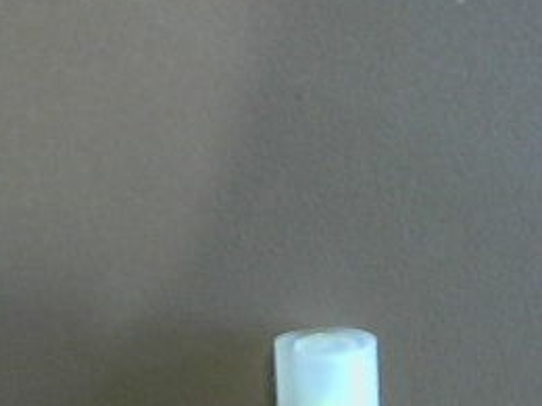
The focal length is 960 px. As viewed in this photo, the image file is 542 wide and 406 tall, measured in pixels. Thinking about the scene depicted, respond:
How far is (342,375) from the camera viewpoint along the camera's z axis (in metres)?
0.151

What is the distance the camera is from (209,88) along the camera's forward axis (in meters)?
0.151

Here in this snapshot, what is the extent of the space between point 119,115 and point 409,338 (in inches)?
2.30

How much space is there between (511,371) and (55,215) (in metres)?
0.077

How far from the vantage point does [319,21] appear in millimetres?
151

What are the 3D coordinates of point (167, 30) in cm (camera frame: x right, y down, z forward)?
(-1.6, -2.7, 14.9)

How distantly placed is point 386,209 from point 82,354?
0.054 metres

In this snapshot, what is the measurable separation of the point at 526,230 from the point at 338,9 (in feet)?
0.153

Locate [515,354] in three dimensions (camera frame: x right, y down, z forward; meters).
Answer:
(0.039, 0.024, 0.161)

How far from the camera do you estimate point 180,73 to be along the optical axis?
0.493 feet

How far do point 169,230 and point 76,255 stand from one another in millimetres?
15

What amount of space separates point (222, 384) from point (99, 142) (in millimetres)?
43

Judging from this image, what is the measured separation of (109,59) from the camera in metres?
0.149

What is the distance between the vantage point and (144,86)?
15.0 cm

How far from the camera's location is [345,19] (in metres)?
0.151

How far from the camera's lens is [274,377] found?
15.8cm

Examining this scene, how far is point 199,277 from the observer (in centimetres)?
15.5

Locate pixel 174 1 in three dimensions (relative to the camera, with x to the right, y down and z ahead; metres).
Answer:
(-0.015, -0.032, 0.149)
